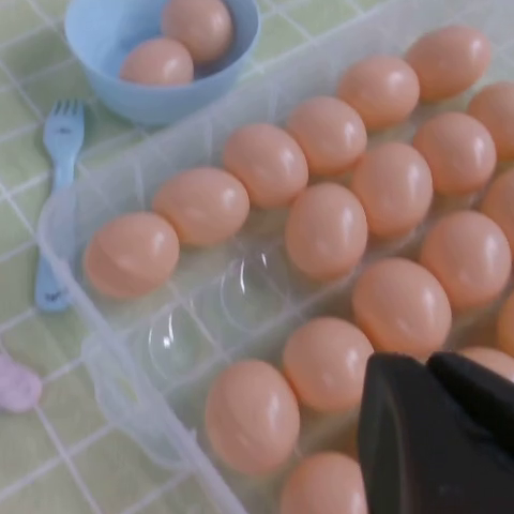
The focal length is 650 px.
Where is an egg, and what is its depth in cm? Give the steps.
Location: (251, 407)
Opposite edges: (252, 360), (252, 474)
Apparent size = 474 - 360 = 114 px
Physical size ≈ 5.1 cm
Distance from the camera = focal length × physical size / apparent size = 650 × 5.1 / 114 = 29.1 cm
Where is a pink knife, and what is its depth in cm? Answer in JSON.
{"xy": [3, 380], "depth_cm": 32.8}
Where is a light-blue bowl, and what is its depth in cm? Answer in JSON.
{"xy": [105, 29], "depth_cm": 44.5}
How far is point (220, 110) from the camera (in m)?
0.35
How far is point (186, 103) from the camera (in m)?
0.39
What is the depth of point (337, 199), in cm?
33.9
